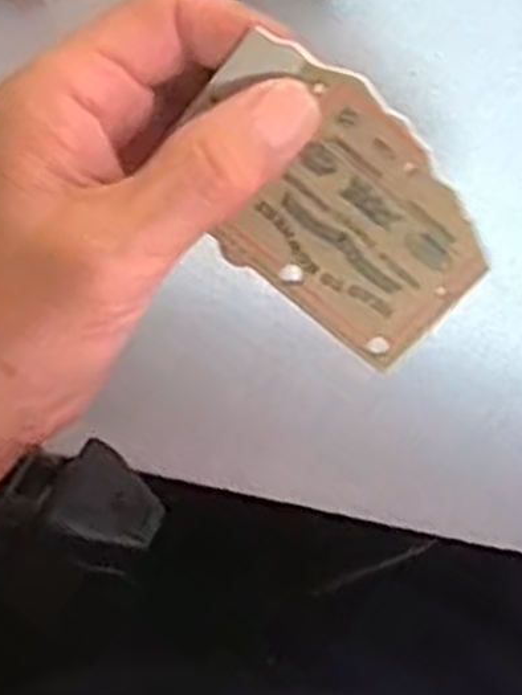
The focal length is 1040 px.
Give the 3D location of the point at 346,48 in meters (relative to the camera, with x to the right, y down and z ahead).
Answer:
(0.028, -0.097, 0.328)

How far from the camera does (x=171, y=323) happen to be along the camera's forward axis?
12.94 inches

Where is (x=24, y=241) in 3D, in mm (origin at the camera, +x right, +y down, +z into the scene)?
(-52, -24, 234)

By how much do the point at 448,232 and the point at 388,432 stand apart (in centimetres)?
9.0

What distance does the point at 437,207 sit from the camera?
0.840 feet

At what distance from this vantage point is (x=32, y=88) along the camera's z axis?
9.42 inches

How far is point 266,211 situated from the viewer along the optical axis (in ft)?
0.866

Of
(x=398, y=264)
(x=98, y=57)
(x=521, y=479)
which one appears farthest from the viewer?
(x=521, y=479)

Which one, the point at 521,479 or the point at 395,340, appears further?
the point at 521,479

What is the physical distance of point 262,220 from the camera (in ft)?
0.873

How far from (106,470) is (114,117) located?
0.353 feet

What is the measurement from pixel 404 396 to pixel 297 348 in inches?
1.44

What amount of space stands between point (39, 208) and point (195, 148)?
0.122 feet

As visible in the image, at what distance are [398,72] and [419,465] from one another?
0.408 ft

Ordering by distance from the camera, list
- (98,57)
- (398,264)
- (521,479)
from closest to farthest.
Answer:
(98,57) → (398,264) → (521,479)

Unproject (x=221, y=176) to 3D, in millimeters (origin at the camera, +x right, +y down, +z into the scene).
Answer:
(-9, -38, 232)

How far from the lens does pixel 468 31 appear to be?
0.322m

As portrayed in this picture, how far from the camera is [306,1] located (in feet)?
1.075

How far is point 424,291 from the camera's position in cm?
26.7

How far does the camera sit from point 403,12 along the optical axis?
325 mm

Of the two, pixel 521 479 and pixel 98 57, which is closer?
pixel 98 57

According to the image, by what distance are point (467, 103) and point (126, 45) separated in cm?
12.8
